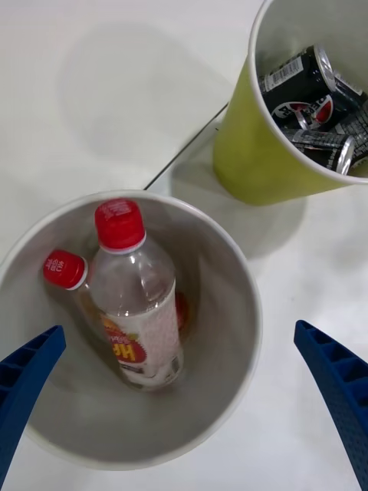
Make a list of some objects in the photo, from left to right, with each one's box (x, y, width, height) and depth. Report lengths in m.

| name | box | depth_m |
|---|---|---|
| white bucket | [0, 192, 261, 278] | 0.256 |
| plastic bottle | [43, 249, 64, 93] | 0.262 |
| yellow-green bucket | [214, 0, 154, 205] | 0.323 |
| black soda can | [258, 44, 78, 83] | 0.293 |
| black soda can | [283, 130, 71, 45] | 0.295 |
| black soda can | [303, 71, 65, 61] | 0.314 |

